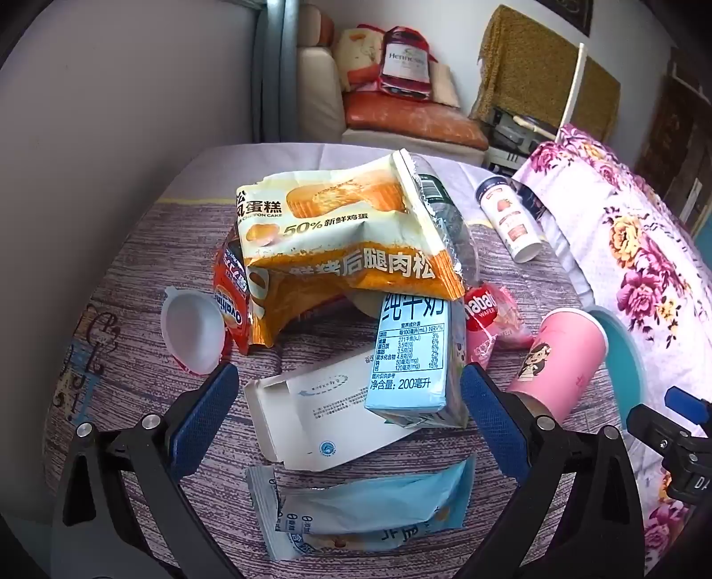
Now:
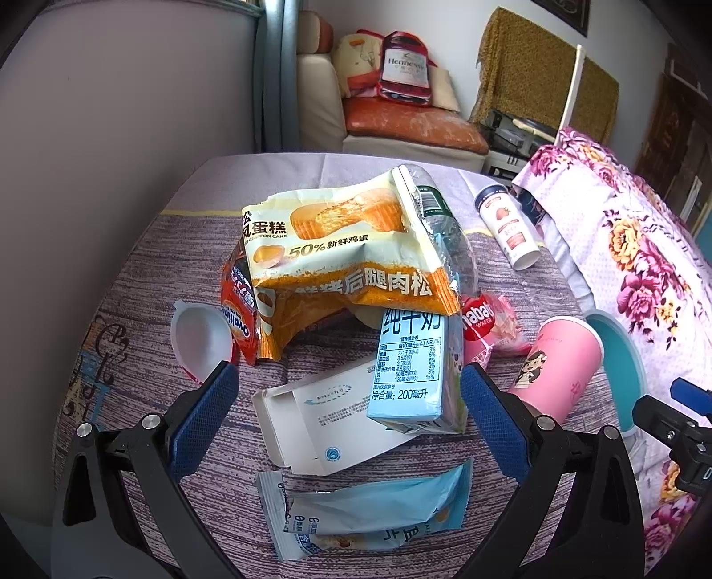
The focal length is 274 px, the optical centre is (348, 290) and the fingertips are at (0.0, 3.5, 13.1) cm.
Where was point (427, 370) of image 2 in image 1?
[430, 358]
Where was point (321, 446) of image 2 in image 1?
[316, 440]
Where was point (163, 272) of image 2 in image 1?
[157, 260]
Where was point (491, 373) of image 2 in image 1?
[493, 366]
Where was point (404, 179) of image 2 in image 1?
[405, 161]
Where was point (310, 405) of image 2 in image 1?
[304, 397]
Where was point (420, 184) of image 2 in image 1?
[420, 173]
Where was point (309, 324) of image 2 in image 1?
[305, 310]
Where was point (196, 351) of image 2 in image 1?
[187, 340]
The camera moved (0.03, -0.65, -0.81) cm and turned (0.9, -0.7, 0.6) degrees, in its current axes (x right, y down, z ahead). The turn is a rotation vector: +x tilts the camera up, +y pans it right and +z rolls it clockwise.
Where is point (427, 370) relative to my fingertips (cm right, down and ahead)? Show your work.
In image 1: (430, 358)
Lens distortion: small
Without the rotation = (430, 358) rotated by (-0.9, 0.7, -0.6) degrees = (435, 362)
Shift in x = 435 - 427 = 8 px, too small to triangulate
Estimated depth: about 12.0 cm
Right of the camera: about 3.7 cm
Down from the camera: about 3.7 cm
From the fingertips = (right, down, depth) - fingertips = (3.7, 3.7, 12.0) - (0.0, 3.5, 13.1) = (3.7, 0.2, -1.1) cm
Between the fingers? maybe
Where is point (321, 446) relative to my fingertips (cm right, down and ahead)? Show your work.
In image 1: (316, 440)
Lens distortion: too large to triangulate
Estimated depth: about 14.4 cm
Right of the camera: about -1.6 cm
Down from the camera: about 9.4 cm
From the fingertips = (right, down, depth) - fingertips = (-1.6, 9.4, 14.4) - (0.0, 3.5, 13.1) = (-1.6, 5.9, 1.3) cm
Between the fingers? no
